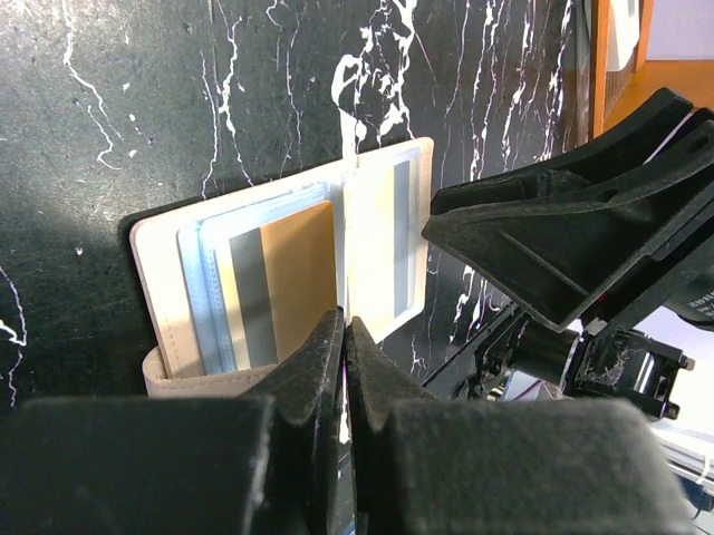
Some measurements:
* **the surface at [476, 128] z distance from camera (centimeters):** 28.0
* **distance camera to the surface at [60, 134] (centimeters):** 10.3
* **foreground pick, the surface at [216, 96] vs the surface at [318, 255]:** surface at [216, 96]
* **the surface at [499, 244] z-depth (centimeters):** 21.0
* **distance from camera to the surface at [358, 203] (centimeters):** 19.0
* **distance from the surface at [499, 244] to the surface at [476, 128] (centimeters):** 10.5
